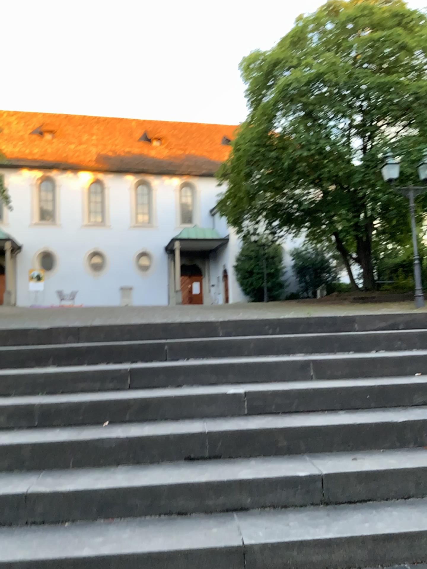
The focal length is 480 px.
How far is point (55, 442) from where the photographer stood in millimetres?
2602

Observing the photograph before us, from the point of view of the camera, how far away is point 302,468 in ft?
7.69

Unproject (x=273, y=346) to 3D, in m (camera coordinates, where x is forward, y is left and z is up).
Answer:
(3.62, -0.46, -0.52)

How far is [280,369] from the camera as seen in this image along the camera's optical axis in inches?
131

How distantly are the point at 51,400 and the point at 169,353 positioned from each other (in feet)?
3.06

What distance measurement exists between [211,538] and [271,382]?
134cm

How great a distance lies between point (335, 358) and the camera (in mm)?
3387

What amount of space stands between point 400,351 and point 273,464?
1531mm

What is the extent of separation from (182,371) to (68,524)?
1.34 m

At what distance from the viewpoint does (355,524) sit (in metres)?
2.03

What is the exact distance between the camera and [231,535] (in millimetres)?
1952

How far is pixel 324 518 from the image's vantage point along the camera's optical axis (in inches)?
82.8

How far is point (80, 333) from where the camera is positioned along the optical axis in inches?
151

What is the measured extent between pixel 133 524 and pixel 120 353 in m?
1.57

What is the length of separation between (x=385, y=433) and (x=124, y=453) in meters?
1.43

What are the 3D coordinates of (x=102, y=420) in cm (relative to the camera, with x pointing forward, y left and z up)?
(279, 65, -83)

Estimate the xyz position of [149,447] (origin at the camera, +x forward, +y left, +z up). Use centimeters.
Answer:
(256, 34, -91)

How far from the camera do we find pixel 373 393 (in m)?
3.00
